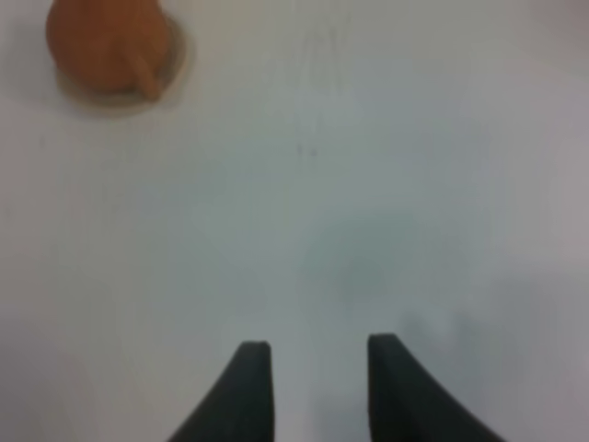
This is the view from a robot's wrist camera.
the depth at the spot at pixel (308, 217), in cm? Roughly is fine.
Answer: 40 cm
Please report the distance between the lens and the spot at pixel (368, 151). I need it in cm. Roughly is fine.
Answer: 42 cm
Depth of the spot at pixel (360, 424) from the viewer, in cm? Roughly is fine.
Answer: 33 cm
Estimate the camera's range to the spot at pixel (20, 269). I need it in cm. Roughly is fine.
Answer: 38 cm
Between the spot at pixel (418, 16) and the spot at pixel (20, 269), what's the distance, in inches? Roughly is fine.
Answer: 15 in
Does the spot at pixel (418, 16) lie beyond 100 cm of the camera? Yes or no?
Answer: No
